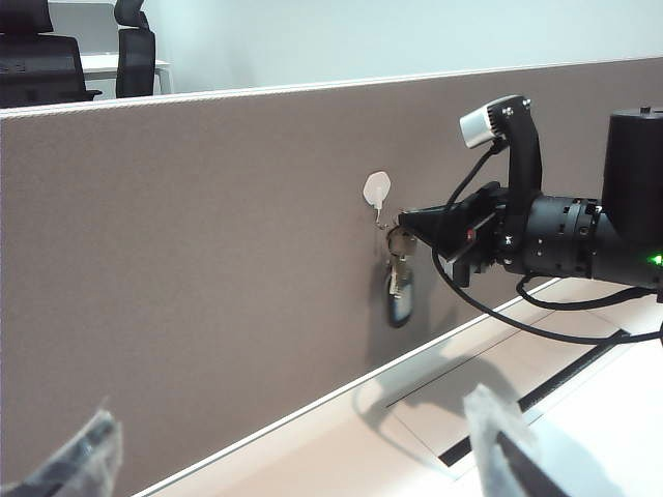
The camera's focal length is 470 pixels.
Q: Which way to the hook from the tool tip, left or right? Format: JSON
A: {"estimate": "right"}
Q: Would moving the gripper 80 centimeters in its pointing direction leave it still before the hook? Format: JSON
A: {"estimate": false}
